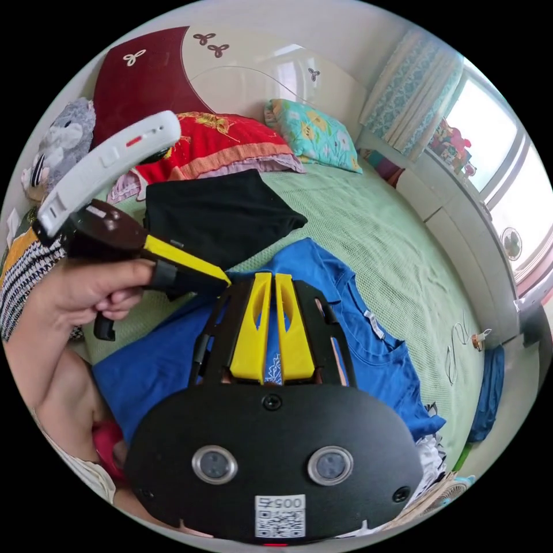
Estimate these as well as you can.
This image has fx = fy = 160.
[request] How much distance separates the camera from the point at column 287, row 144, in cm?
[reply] Roughly 47.9 cm
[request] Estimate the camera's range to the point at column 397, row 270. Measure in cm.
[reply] Roughly 40.2 cm
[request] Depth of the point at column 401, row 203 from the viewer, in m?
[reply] Roughly 0.790 m
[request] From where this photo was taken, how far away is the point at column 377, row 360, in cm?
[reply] Roughly 24.9 cm
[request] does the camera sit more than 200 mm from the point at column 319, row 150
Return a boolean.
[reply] True
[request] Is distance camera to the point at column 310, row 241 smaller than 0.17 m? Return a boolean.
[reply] False
